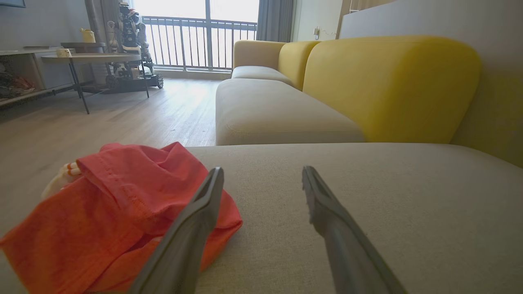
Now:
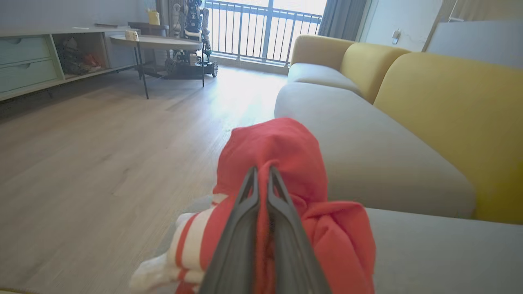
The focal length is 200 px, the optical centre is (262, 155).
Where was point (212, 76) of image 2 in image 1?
[158, 87]
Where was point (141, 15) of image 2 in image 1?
[75, 35]
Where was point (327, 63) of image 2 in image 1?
[265, 64]
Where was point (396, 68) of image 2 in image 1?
[312, 56]
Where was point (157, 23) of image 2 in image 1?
[93, 41]
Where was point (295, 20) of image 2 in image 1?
[233, 29]
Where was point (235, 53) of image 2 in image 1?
[181, 65]
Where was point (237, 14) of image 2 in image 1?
[176, 27]
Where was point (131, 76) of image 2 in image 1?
[70, 96]
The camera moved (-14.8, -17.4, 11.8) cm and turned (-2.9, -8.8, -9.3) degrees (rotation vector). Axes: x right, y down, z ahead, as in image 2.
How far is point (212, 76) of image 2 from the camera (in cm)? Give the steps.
In image 1: (158, 87)
Lens distortion: small
Without the rotation = (158, 87) rotated by (2.9, 8.8, 9.3) degrees = (205, 67)
Shift in y = 67 − 76 = -9 px, too small to triangulate
Depth ≈ 279.9 cm
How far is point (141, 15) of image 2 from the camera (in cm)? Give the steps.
In image 1: (75, 35)
Lens distortion: too large to triangulate
Depth ≈ 258.7 cm
